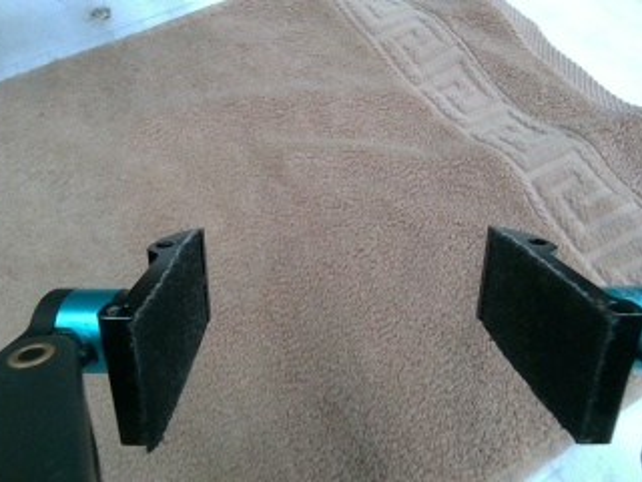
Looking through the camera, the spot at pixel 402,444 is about 16 cm away.
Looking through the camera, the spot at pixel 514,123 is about 25 cm away.
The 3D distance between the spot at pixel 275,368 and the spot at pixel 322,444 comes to 3 cm.
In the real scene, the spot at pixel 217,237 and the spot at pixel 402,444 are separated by 12 cm, point to point.
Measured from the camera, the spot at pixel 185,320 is 9 cm away.
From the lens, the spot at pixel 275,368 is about 18 cm away.
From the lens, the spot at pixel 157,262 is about 9 cm away.
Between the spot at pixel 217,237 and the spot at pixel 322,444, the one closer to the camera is the spot at pixel 322,444.
